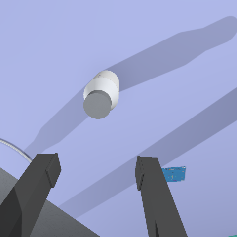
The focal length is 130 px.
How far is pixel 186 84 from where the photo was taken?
0.233 meters

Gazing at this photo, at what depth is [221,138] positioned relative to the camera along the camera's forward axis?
0.937 ft

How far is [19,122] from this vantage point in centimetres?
27.4

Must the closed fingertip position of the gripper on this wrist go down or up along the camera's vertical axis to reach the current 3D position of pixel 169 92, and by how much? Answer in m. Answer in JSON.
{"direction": "up", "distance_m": 0.083}

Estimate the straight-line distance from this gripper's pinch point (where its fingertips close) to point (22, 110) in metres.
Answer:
0.247

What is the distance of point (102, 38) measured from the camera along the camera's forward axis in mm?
201

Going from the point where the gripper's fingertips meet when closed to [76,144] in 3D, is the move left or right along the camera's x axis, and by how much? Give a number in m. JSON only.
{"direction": "left", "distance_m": 0.081}

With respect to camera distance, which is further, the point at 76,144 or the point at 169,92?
the point at 76,144

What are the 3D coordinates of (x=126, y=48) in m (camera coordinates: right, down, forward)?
(0.013, -0.111, 0.207)

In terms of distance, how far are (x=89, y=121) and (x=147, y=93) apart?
12.8 cm

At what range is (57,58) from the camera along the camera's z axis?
0.214m

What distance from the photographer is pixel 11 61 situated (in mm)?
217

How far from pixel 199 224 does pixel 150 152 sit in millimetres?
369

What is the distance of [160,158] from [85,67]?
0.258m

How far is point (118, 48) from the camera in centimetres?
20.7

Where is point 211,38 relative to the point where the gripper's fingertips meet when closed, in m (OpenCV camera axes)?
(0.154, -0.155, 0.097)

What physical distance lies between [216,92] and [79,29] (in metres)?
0.253

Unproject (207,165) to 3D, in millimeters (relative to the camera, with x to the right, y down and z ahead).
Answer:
(214, 114, 323)

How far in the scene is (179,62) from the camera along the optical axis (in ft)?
0.710

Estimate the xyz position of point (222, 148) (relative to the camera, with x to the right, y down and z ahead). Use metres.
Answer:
(0.228, 0.067, 0.298)

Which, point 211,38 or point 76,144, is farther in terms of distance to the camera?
point 76,144

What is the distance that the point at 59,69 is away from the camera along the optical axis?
0.729 ft

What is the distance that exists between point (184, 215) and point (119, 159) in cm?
31.7

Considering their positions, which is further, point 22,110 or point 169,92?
point 22,110

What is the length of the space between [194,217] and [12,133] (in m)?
0.584
